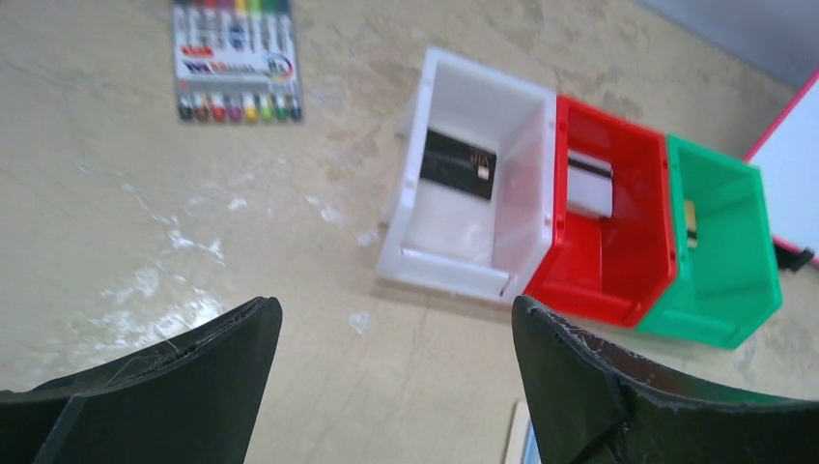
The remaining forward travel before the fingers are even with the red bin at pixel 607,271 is 166 mm.
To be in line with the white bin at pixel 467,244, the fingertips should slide 55 mm right.
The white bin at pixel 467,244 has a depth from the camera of 376 mm.
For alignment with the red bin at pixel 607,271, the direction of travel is right.
